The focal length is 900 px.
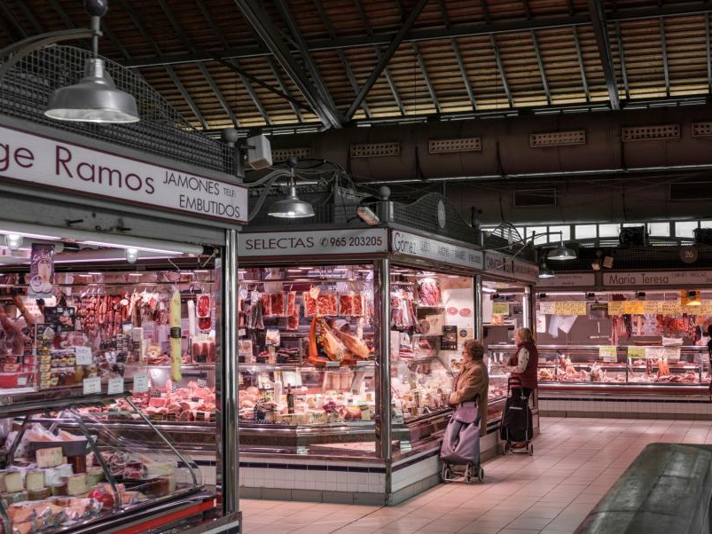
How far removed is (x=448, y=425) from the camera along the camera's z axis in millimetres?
9835

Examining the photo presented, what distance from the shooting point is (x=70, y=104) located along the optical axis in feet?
11.4

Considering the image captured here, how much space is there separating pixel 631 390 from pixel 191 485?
39.8 ft

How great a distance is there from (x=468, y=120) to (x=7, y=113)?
308 inches

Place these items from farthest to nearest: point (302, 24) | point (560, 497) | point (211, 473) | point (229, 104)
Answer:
point (229, 104), point (302, 24), point (560, 497), point (211, 473)

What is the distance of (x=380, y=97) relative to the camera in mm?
13385

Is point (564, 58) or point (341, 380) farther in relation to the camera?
point (564, 58)

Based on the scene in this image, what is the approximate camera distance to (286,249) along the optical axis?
8.98m

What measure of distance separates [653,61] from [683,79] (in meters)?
0.62

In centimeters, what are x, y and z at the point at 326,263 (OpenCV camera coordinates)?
(-30, -4, 906)

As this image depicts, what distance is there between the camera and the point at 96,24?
3294 millimetres

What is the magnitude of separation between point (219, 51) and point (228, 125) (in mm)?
2305

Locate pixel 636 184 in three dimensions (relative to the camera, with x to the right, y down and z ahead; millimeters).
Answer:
(4187, -1239, 13510)

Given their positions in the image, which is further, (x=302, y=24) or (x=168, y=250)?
(x=302, y=24)

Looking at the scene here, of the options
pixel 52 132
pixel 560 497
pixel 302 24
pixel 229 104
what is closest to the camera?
pixel 52 132

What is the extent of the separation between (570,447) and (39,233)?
986cm

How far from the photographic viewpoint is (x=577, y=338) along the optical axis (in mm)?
18267

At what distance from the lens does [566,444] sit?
42.3ft

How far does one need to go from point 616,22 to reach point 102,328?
7.33 metres

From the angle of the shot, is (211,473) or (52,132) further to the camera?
(211,473)

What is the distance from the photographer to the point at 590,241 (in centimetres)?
2013

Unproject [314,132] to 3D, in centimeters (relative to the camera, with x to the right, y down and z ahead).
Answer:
(-55, -177, 1182)

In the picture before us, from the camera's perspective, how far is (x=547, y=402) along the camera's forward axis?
16.5 meters
